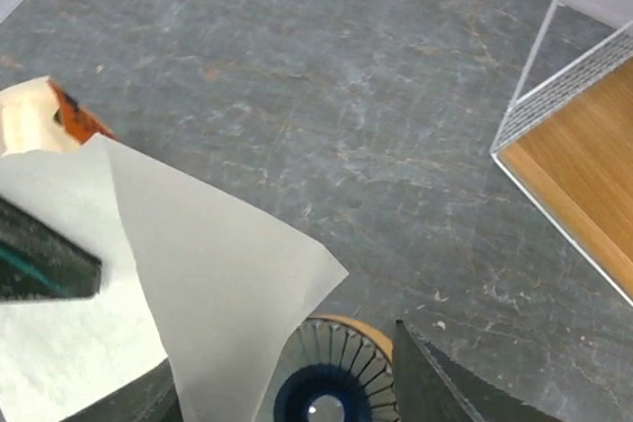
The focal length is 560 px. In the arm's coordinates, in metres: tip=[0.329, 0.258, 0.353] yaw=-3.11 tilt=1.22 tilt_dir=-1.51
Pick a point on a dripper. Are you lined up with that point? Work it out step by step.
Dripper: at (324, 414)
Going straight down, the gripper lands at: (349, 409)
Gap right in the image ≈ -0.016 m
Gap up in the image ≈ -0.002 m
Image right, in the arm's axes = (cos(yaw), sin(yaw)) = (cos(-3.11), sin(-3.11)) = (-1.000, -0.032)
Image up, in the arm's axes = (-sin(yaw), cos(yaw)) = (0.032, -1.000)
Move = gap right · image right + gap up · image up = -0.016 · (-1.000, -0.032) + (-0.002) · (0.032, -1.000) = (0.016, 0.003) m
New position = tip + move = (0.329, 0.258) + (0.016, 0.003) = (0.345, 0.261) m
Distance to move = √(0.016² + 0.003²) = 0.016 m
Lined up (within 0.02 m)? 0.016 < 0.02, so yes
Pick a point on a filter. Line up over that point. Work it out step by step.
Filter: at (211, 295)
Going straight down, the gripper lands at: (349, 409)
Gap right in the image ≈ -0.019 m
Gap up in the image ≈ 0.004 m
Image right, in the arm's axes = (cos(yaw), sin(yaw)) = (cos(-3.11), sin(-3.11)) = (-1.000, -0.032)
Image up, in the arm's axes = (-sin(yaw), cos(yaw)) = (0.032, -1.000)
Move = gap right · image right + gap up · image up = -0.019 · (-1.000, -0.032) + 0.004 · (0.032, -1.000) = (0.019, -0.003) m
New position = tip + move = (0.329, 0.258) + (0.019, -0.003) = (0.348, 0.255) m
Distance to move = √(0.019² + (-0.003)²) = 0.019 m
Lined up before the move (within 0.02 m)? 0.019 < 0.02, so yes
